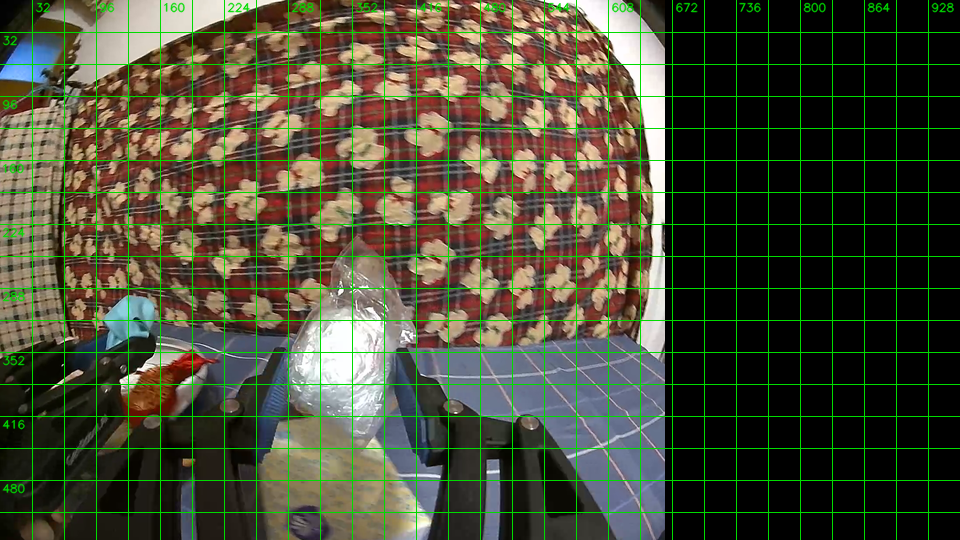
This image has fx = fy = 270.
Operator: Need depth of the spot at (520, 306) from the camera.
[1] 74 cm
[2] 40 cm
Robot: 2
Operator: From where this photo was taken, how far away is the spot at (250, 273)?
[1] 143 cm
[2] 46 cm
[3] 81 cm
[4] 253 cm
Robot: 2
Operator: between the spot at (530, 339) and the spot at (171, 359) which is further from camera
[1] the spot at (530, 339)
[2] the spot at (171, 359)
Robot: 1
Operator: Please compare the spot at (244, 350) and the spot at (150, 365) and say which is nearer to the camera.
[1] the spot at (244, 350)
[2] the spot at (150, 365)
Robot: 2
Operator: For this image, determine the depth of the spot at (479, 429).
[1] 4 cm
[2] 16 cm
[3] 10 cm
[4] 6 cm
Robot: 4
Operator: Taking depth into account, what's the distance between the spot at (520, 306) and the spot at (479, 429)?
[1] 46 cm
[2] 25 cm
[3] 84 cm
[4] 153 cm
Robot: 1
